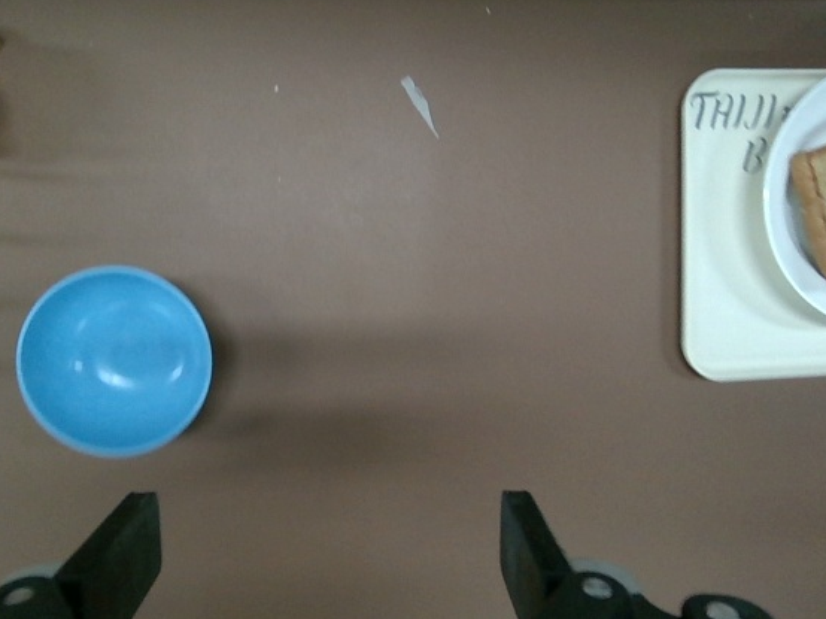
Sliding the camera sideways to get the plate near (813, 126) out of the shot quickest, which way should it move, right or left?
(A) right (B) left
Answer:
B
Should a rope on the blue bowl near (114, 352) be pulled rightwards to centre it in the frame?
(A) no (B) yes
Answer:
B
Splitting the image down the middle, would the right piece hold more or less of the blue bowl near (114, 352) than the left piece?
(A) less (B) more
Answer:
A
